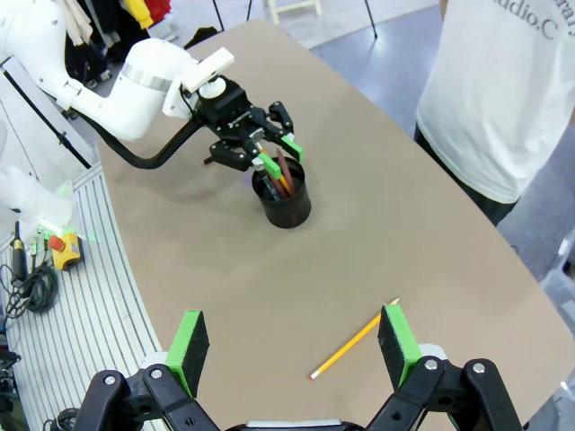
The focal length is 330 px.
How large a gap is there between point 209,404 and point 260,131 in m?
0.433

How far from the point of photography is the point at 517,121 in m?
0.470

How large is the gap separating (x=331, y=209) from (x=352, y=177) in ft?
0.255

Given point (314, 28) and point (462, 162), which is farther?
point (314, 28)

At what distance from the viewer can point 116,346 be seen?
65.4 centimetres

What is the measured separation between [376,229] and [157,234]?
16.14 inches

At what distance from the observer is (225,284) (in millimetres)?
538

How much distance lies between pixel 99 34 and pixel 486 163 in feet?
6.709

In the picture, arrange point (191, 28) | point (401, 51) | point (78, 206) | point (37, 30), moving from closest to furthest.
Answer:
point (37, 30)
point (78, 206)
point (401, 51)
point (191, 28)

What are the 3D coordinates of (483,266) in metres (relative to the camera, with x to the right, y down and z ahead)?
(0.329, 0.072, 0.477)

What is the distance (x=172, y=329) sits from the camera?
518mm

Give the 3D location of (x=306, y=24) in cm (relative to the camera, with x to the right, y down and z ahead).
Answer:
(15.8, -167.5, 239.6)

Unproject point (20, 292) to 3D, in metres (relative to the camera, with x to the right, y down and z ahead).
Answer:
(-0.820, 0.211, 0.739)

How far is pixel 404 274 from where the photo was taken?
0.498 metres

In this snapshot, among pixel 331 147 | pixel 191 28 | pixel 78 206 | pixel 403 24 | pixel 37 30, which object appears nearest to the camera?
pixel 37 30

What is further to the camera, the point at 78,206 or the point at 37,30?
the point at 78,206

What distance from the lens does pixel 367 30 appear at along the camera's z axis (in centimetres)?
225.7

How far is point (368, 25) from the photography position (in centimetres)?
229.0

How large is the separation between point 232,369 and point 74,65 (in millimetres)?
3098

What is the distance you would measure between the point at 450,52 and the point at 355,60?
70.93 inches

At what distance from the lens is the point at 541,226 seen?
4.522ft

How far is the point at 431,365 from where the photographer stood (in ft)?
0.298
